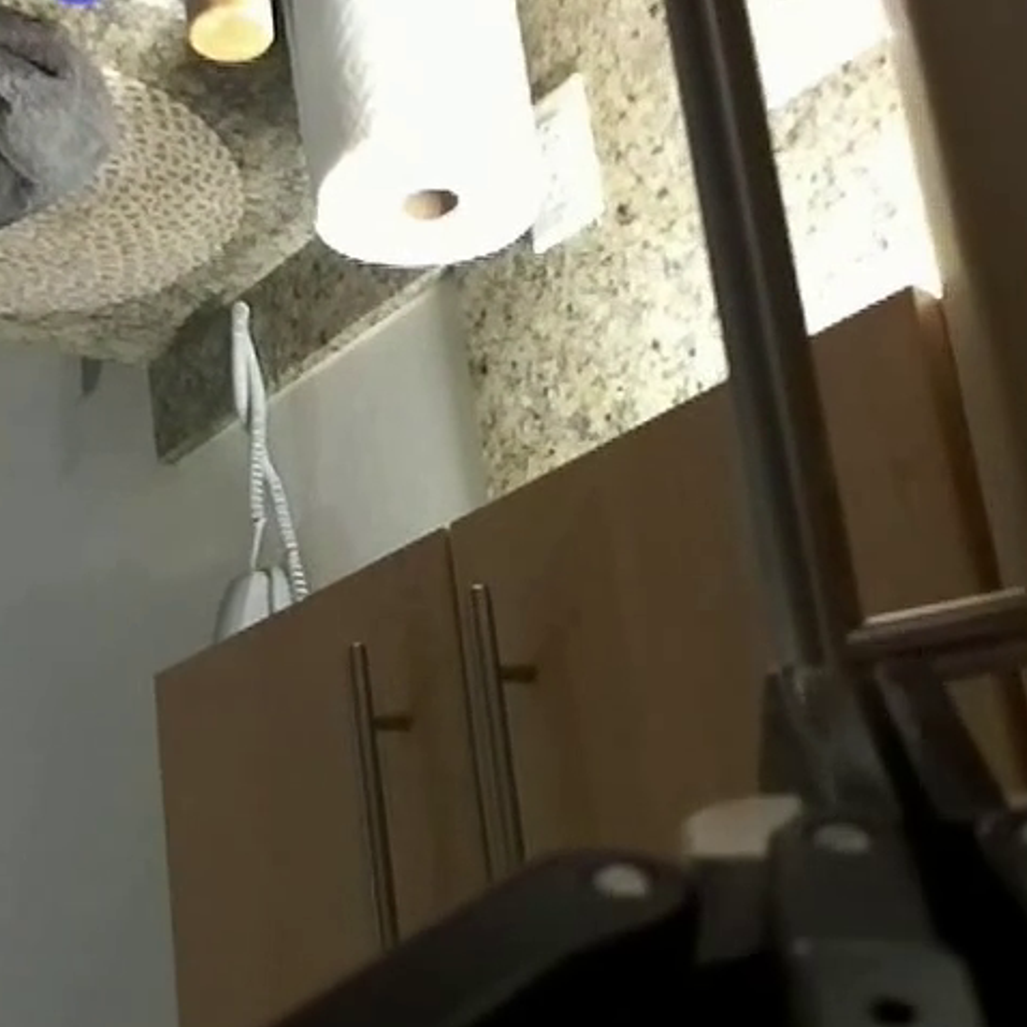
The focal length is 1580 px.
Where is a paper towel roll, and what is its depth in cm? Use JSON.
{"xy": [411, 76], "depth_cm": 97.8}
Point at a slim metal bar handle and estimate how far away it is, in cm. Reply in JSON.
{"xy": [497, 677], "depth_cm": 69.3}
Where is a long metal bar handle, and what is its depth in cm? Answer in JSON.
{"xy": [372, 720], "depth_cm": 75.2}
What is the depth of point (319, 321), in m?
1.37
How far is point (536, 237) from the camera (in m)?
1.17
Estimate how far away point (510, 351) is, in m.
1.18
